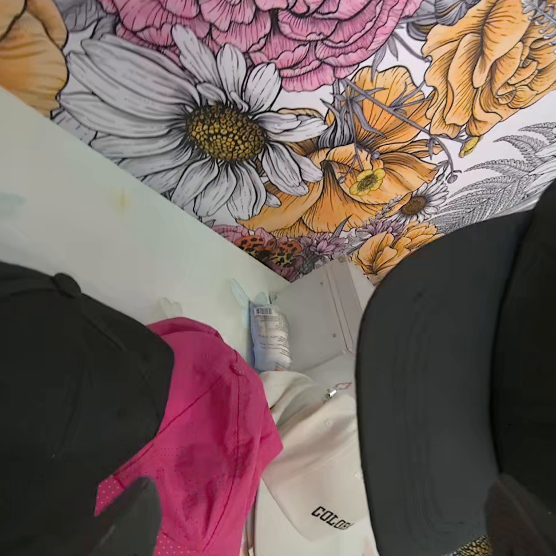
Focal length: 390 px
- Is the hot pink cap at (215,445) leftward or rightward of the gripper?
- Left.
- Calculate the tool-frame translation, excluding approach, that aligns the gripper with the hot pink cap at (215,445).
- Left by 97mm, down by 182mm.
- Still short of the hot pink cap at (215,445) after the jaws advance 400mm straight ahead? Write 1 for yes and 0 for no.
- 0
